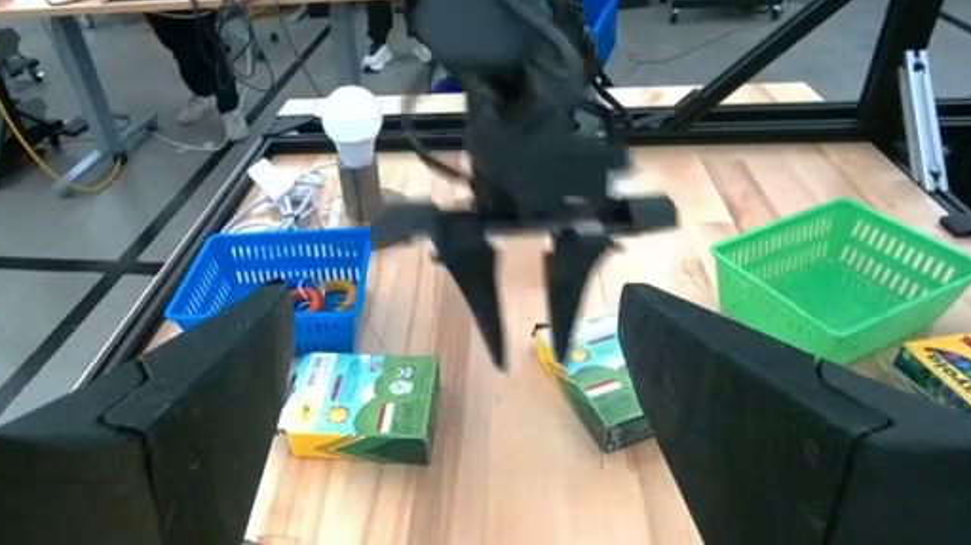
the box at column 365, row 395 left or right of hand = left
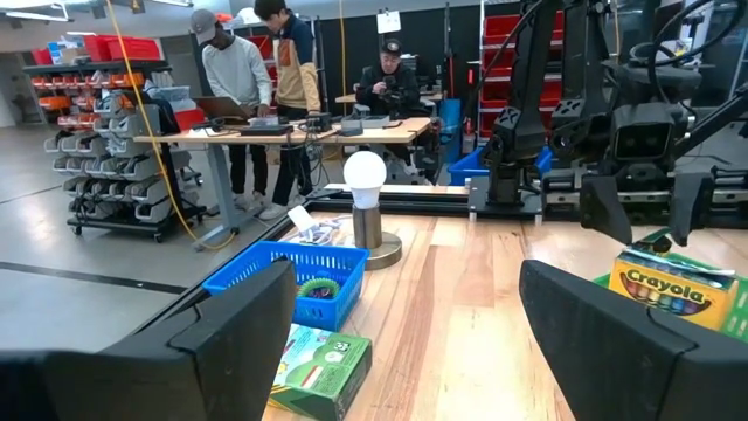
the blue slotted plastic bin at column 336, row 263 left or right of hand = left
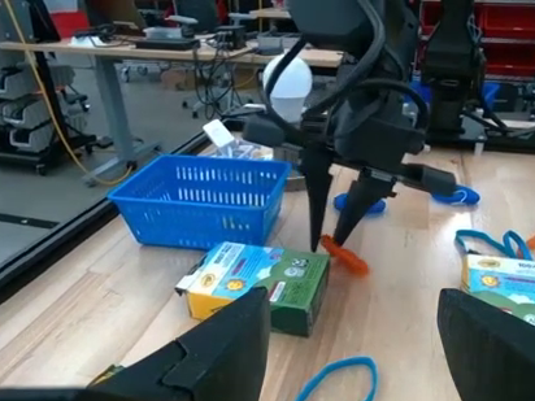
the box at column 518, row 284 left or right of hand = right
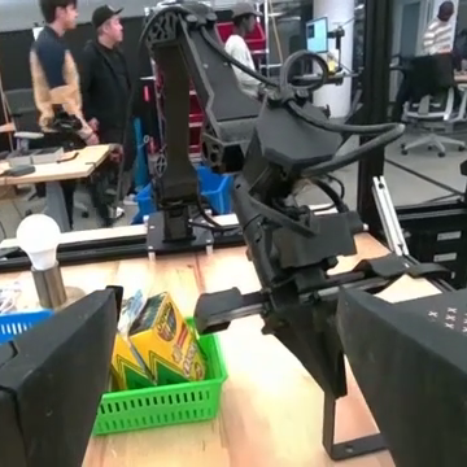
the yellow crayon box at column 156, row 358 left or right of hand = left
